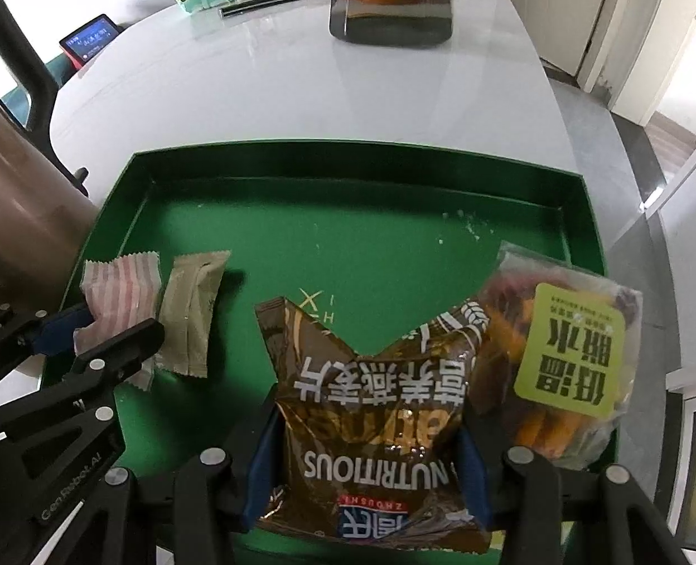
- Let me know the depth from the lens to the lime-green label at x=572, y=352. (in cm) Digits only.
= 9.1
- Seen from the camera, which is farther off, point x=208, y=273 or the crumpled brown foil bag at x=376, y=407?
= point x=208, y=273
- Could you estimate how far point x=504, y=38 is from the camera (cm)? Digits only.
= 30.6
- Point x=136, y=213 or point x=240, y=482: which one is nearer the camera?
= point x=240, y=482
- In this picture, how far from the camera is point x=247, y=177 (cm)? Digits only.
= 21.4
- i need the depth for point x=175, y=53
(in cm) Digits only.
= 35.2
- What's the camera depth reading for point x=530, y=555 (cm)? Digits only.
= 4.0
